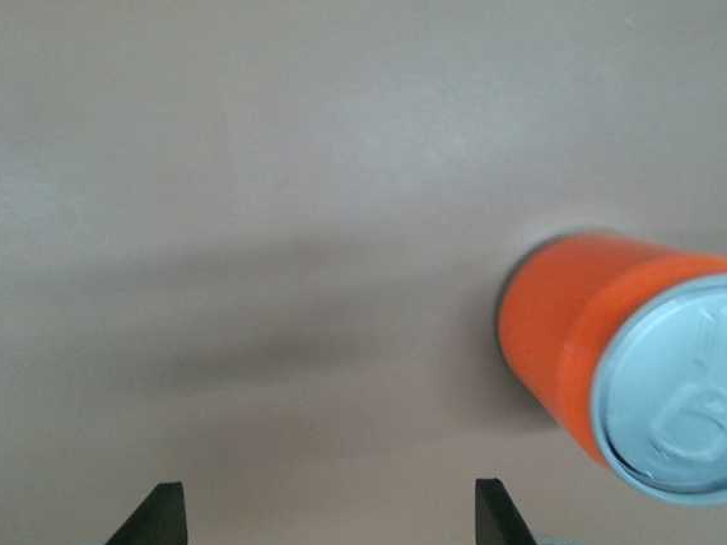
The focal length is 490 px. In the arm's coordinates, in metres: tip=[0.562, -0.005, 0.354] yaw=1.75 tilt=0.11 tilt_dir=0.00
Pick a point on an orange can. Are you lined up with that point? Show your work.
Orange can: at (635, 338)
Going straight down, the gripper lands at: (356, 288)
Gap right in the image ≈ 0.203 m
Gap up in the image ≈ -0.005 m
Image right, in the arm's axes = (cos(yaw), sin(yaw)) = (cos(1.75), sin(1.75)) = (-0.178, 0.984)
Image up, in the arm's axes = (-sin(yaw), cos(yaw)) = (-0.984, -0.178)
Move = gap right × image right + gap up × image up = 0.203 × (-0.178, 0.984) + (-0.005) × (-0.984, -0.178) = (-0.031, 0.201) m
Target = tip + move = (0.562, -0.005) + (-0.031, 0.201) = (0.531, 0.196) m
Distance to move = √((-0.031)² + 0.201²) = 0.203 m
Lined up (within 0.02 m)? 0.203 ≥ 0.02, so no
